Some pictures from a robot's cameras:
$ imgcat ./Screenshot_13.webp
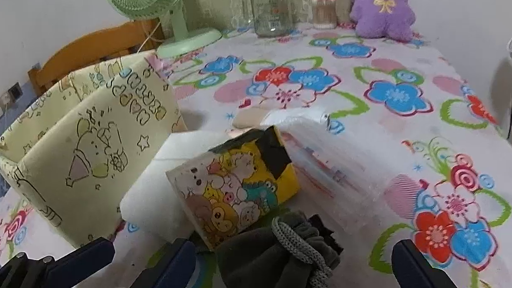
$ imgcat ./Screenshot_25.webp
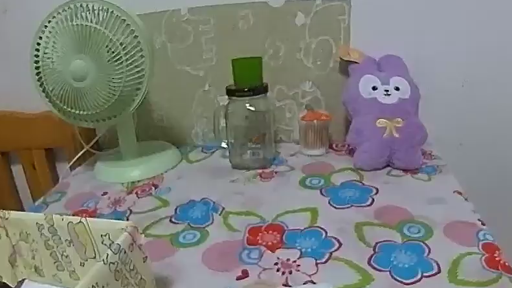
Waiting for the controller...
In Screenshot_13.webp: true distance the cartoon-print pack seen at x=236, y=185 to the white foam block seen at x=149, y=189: 7.3 cm
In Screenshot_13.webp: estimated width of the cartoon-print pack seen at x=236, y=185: 5.1 cm
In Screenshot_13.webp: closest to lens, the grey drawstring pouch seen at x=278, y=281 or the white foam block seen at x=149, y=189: the grey drawstring pouch
